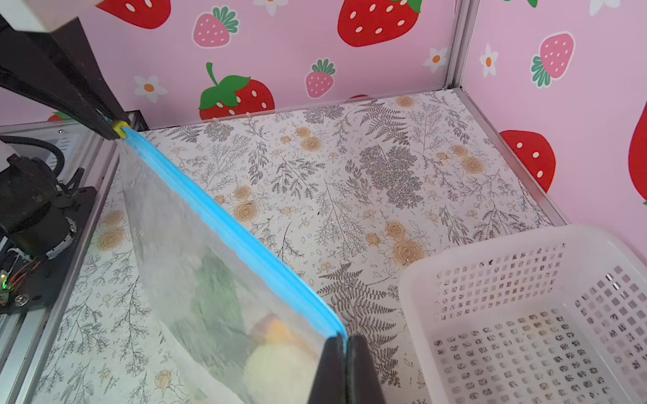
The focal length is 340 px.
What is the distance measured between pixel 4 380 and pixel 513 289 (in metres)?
0.604

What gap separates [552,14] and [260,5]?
0.510 m

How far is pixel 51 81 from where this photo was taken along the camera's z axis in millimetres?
209

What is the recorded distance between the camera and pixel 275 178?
2.030 ft

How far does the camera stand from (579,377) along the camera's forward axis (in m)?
0.389

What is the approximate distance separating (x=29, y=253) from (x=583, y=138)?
2.646 feet

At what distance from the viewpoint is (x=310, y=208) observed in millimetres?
572

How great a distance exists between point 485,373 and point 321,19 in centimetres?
62.5

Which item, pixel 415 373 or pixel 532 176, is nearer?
pixel 415 373

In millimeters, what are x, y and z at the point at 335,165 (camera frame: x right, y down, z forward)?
(24, -65, 629)

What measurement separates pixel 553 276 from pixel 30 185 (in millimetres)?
671

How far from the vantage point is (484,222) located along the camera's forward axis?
1.744 feet

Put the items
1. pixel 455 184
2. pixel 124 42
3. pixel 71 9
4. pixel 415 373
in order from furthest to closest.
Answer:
pixel 124 42
pixel 455 184
pixel 415 373
pixel 71 9

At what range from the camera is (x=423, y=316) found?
1.331 feet

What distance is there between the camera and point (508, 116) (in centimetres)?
63.8

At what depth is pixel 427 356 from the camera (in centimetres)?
32.3

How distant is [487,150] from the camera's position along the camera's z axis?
0.626 meters

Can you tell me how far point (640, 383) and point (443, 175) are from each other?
347 mm

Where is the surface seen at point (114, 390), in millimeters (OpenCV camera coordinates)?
(-233, 195, 430)

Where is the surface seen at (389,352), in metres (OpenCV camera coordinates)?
(0.081, 0.166, 0.430)

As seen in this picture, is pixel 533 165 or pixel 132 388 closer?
pixel 132 388

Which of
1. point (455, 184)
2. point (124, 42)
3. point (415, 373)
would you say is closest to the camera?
point (415, 373)

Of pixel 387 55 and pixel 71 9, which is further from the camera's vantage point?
pixel 387 55
